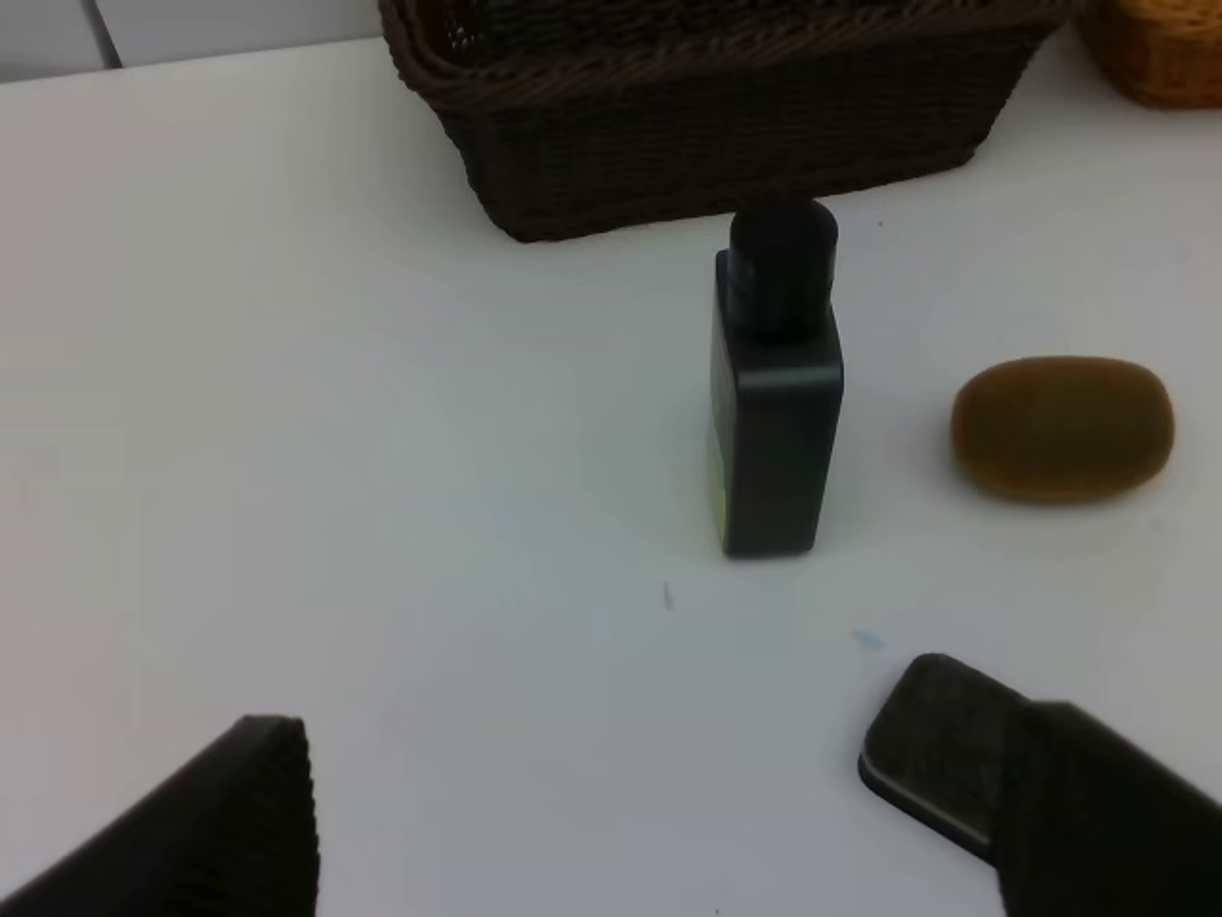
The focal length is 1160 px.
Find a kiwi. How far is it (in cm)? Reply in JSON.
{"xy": [1064, 430], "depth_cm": 44.0}
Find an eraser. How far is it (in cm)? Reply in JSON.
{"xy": [940, 742], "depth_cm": 39.1}
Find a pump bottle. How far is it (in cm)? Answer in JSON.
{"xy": [778, 392], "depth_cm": 36.9}
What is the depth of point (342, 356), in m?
0.530
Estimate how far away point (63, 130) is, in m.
0.650
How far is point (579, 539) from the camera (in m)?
0.462
